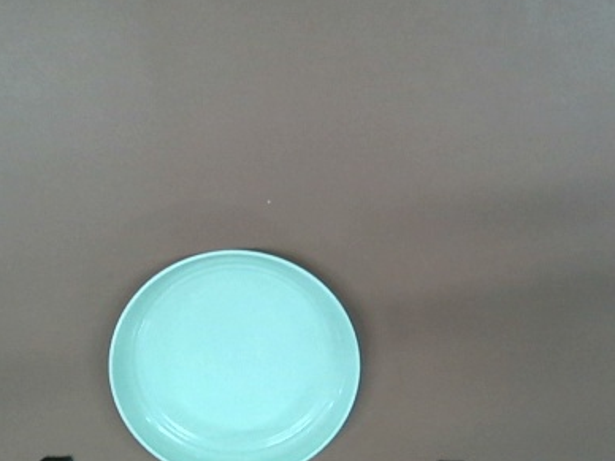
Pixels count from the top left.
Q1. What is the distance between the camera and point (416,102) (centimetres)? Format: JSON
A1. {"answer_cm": 47.2}

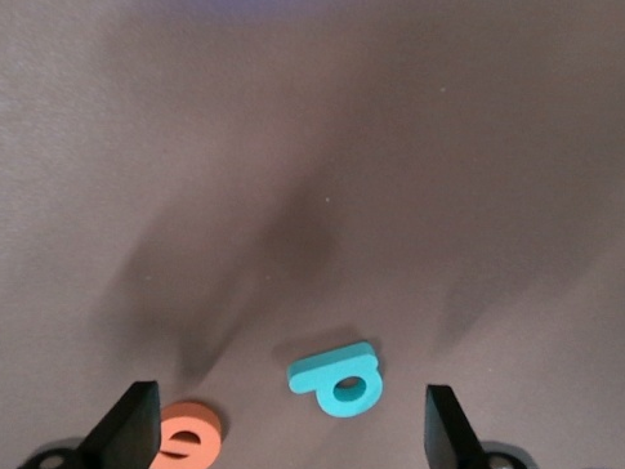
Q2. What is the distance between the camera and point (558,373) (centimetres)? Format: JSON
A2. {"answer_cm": 20.1}

